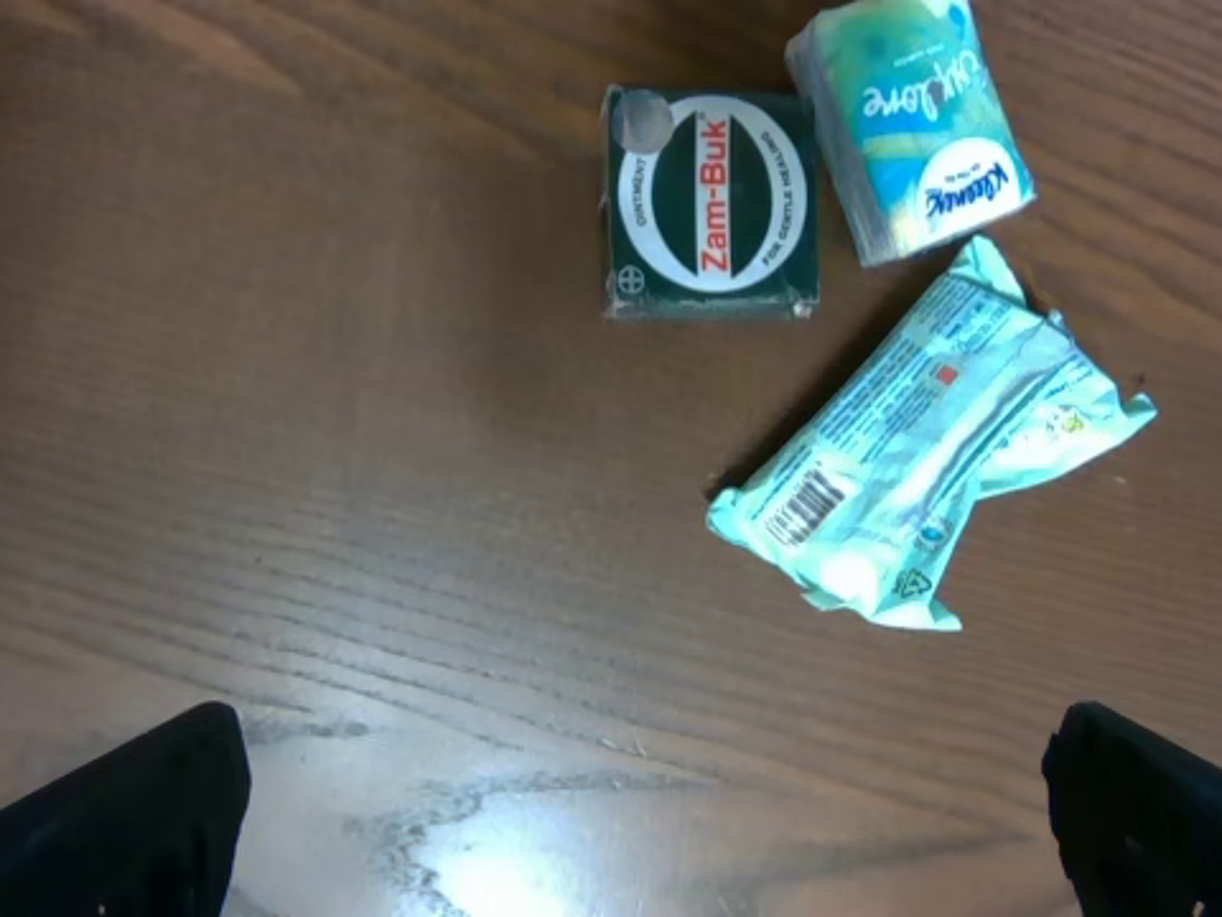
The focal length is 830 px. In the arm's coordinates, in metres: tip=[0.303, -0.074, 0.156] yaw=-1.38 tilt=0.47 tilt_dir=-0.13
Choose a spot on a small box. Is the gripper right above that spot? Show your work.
Small box: at (714, 151)
Where the gripper would land: (553, 562)
Offset right in the image ≈ 0.042 m
Offset up in the image ≈ 0.121 m
Image right, in the arm's axes = (cos(yaw), sin(yaw)) = (cos(-1.38), sin(-1.38)) = (0.190, -0.982)
Image up, in the arm's axes = (-sin(yaw), cos(yaw)) = (0.982, 0.190)
Move = offset right · image right + offset up · image up = 0.042 · (0.190, -0.982) + 0.121 · (0.982, 0.190) = (0.127, -0.018) m
Target = tip + move = (0.303, -0.074) + (0.127, -0.018) = (0.430, -0.092) m
Length of the move = √(0.127² + (-0.018)²) = 0.128 m
Lined up (within 0.02 m)? 0.128 ≥ 0.02, so no
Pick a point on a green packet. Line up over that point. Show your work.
Green packet: at (978, 406)
Where the gripper would land: (553, 562)
Offset right in the image ≈ 0.120 m
Offset up in the image ≈ 0.049 m
Image right, in the arm's axes = (cos(yaw), sin(yaw)) = (cos(-1.38), sin(-1.38)) = (0.190, -0.982)
Image up, in the arm's axes = (-sin(yaw), cos(yaw)) = (0.982, 0.190)
Move = offset right · image right + offset up · image up = 0.120 · (0.190, -0.982) + 0.049 · (0.982, 0.190) = (0.071, -0.109) m
Target = tip + move = (0.303, -0.074) + (0.071, -0.109) = (0.374, -0.183) m
Length of the move = √(0.071² + (-0.109)²) = 0.130 m
Lined up already (within 0.02 m)? 0.130 ≥ 0.02, so no
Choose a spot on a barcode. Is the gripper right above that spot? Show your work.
Barcode: at (821, 497)
Where the gripper would land: (553, 562)
Offset right in the image ≈ 0.076 m
Offset up in the image ≈ 0.022 m
Image right, in the arm's axes = (cos(yaw), sin(yaw)) = (cos(-1.38), sin(-1.38)) = (0.190, -0.982)
Image up, in the arm's axes = (-sin(yaw), cos(yaw)) = (0.982, 0.190)
Move = offset right · image right + offset up · image up = 0.076 · (0.190, -0.982) + 0.022 · (0.982, 0.190) = (0.036, -0.070) m
Target = tip + move = (0.303, -0.074) + (0.036, -0.070) = (0.339, -0.144) m
Length of the move = √(0.036² + (-0.070)²) = 0.079 m
Lined up (within 0.02 m)? 0.079 ≥ 0.02, so no
